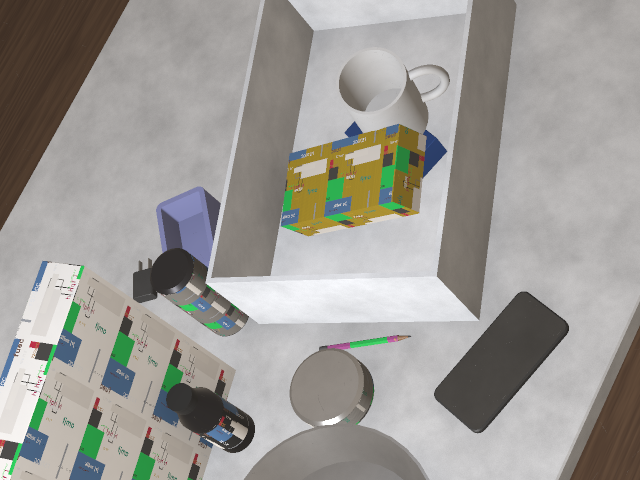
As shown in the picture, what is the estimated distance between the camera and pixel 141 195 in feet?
5.80

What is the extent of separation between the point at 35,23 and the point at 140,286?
179.4 cm

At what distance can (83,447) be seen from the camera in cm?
138.6

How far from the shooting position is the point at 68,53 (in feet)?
10.67

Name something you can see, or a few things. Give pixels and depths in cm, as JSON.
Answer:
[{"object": "box", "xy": [354, 181], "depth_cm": 153.2}, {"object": "phone", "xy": [501, 361], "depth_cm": 146.0}]

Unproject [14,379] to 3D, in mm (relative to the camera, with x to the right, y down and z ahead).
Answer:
(-281, 128, 1344)

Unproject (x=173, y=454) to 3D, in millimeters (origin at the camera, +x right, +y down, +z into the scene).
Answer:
(-152, 223, 1515)

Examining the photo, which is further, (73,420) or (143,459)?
(143,459)

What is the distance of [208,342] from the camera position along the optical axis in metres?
1.64

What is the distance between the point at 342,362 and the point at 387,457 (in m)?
0.11

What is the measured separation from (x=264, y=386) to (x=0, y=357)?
0.37 m

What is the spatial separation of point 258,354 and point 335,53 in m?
0.38

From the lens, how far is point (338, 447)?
1486 mm

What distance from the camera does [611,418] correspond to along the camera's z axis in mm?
2356

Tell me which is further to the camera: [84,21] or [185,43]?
[84,21]

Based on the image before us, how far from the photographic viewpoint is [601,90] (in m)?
1.55

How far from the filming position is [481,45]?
1.53 m

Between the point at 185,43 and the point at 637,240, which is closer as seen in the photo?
the point at 637,240
